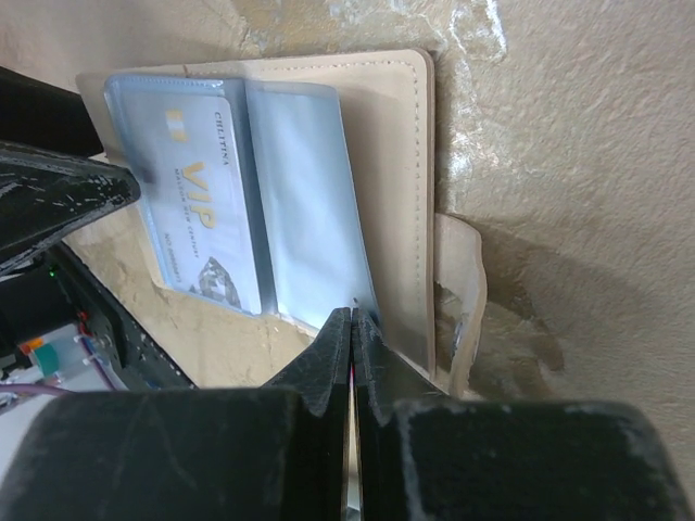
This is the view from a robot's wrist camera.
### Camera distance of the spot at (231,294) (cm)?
18.1 centimetres

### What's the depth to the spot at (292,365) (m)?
0.093 metres

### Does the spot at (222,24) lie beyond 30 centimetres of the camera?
no

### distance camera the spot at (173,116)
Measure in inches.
5.9 inches

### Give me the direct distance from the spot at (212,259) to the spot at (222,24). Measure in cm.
8.7 centimetres

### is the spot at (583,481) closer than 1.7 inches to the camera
yes

